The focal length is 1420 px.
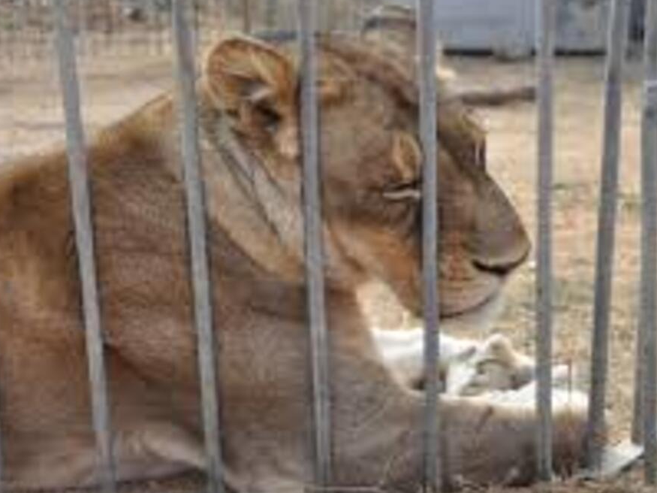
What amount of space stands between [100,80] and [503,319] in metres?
6.53

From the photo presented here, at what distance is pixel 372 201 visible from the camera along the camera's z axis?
269 centimetres

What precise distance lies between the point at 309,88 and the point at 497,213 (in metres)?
0.47

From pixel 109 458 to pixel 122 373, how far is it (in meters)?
0.17

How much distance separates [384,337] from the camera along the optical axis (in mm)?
3520

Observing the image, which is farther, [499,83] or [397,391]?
[499,83]

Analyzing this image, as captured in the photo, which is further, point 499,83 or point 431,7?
point 499,83

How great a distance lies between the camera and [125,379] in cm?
282

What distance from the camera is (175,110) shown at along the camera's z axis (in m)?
2.75

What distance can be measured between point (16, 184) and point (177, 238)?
0.33 metres

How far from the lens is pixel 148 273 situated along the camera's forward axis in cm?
276

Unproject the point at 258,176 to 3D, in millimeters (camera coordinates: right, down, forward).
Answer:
(-134, -133, 2747)

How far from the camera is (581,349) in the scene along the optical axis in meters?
3.92

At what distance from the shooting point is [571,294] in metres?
4.49

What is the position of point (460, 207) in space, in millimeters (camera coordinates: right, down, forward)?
(253, -76, 2723)

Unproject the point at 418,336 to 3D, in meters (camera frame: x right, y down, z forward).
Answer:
(0.23, 0.22, 3.56)

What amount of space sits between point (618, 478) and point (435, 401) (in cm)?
48

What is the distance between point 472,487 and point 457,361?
775mm

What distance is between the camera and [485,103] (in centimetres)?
904

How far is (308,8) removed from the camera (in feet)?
8.15
